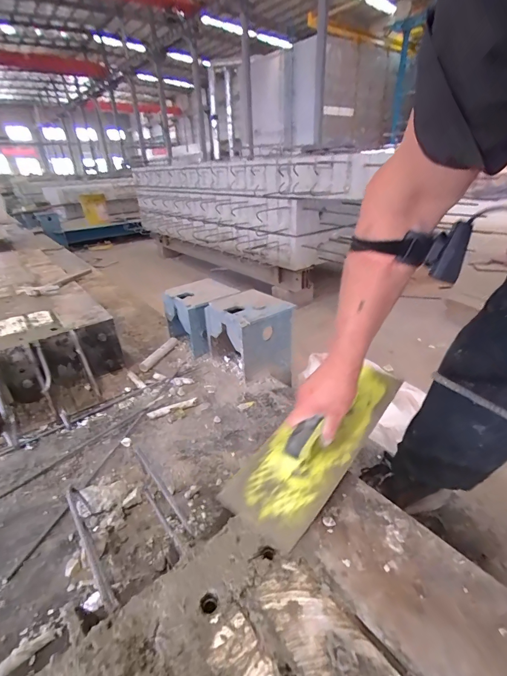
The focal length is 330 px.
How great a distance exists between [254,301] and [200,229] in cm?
188.1

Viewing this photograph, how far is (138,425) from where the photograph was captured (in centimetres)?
87.8

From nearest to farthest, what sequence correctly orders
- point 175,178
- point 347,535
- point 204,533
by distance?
point 347,535 < point 204,533 < point 175,178

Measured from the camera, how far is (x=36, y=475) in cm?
75.0

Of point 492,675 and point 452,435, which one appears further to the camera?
point 452,435

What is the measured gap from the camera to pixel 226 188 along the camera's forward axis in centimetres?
234.6

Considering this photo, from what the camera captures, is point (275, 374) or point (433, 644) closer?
point (433, 644)

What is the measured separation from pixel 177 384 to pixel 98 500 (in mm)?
422

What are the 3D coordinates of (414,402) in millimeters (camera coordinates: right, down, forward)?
(472, 189, 973)

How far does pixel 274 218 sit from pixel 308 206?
0.216 meters

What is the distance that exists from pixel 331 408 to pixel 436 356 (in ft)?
5.132

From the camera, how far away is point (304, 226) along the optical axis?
2.045 metres

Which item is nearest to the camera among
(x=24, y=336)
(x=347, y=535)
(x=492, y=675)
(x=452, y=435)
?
(x=492, y=675)

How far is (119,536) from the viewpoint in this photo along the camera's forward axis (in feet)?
2.033

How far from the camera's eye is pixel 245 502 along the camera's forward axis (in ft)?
1.439

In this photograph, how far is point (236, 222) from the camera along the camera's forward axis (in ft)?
7.379

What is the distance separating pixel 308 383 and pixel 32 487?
2.196ft

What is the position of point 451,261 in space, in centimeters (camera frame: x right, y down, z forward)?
(22.6, -8.8, 37.8)

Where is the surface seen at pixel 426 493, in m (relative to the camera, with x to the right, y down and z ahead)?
(0.323, 0.291, 0.619)

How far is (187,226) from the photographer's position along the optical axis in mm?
2785

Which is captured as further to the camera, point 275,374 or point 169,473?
point 275,374

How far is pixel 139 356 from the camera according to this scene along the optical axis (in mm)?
1189

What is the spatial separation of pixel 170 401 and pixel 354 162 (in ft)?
4.456
